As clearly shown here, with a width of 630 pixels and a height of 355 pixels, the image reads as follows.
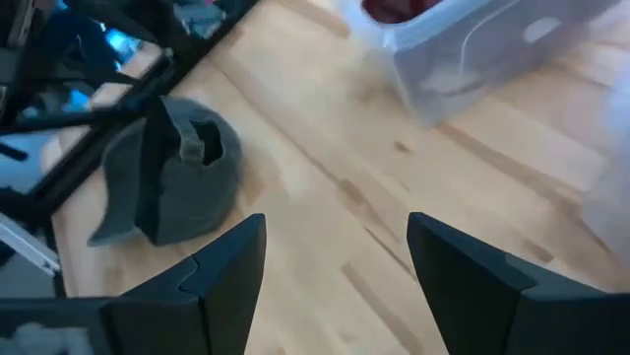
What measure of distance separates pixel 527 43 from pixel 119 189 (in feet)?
1.676

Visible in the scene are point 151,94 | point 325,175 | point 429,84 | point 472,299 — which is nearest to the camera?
point 472,299

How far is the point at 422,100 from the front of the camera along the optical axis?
0.285 meters

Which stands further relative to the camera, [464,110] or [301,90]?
[301,90]

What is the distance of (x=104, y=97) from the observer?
1.950 feet

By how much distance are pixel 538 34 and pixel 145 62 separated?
60.0 centimetres

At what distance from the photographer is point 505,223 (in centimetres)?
26.3

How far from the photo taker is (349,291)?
0.293 m

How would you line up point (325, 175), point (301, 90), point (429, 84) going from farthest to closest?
point (301, 90)
point (325, 175)
point (429, 84)

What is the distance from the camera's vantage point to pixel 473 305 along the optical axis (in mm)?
76

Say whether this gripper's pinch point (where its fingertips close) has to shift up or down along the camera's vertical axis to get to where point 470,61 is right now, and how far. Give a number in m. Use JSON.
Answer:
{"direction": "up", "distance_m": 0.110}

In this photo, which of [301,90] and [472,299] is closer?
[472,299]

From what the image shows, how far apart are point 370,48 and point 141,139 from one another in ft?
1.090

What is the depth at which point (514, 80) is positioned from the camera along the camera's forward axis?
30.4 centimetres

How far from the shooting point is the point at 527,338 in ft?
0.197

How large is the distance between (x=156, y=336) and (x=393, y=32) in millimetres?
222

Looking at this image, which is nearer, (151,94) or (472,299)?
(472,299)

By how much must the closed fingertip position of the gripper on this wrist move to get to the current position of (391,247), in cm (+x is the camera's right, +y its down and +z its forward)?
(6.0, 4.5, 18.4)

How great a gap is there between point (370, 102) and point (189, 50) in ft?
1.064

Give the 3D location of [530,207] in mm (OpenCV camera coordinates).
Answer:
(177, 24, 260)

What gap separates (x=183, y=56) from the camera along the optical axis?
51.2 cm

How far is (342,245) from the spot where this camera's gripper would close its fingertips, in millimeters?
210

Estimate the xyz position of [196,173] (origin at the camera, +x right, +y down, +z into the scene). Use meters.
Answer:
(-0.115, -0.005, 0.314)

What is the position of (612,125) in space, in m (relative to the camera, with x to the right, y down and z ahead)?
(0.243, -0.043, 0.258)

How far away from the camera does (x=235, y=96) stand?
1.507ft

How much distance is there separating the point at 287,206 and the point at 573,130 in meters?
0.272

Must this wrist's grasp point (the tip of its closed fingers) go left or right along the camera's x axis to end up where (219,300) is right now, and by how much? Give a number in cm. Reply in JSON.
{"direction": "left", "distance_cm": 3.0}
